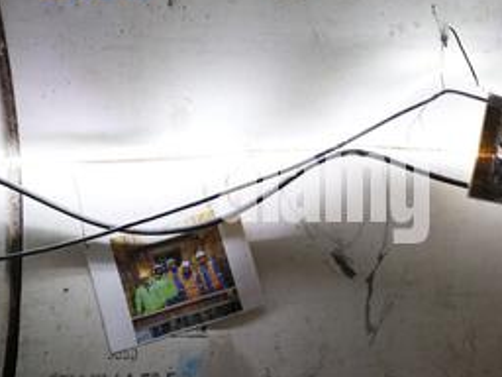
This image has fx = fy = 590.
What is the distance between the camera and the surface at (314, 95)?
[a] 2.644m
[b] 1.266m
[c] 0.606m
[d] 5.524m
[b] 1.266m
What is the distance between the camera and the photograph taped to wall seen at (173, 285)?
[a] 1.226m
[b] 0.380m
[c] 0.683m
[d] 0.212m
[a] 1.226m
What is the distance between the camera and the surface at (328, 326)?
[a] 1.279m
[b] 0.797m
[a] 1.279m
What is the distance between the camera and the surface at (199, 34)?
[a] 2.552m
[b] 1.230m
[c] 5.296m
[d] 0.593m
[b] 1.230m
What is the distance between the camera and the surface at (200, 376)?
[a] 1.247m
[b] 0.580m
[a] 1.247m
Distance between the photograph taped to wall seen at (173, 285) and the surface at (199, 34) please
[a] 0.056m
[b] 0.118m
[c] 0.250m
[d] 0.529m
[d] 0.529m
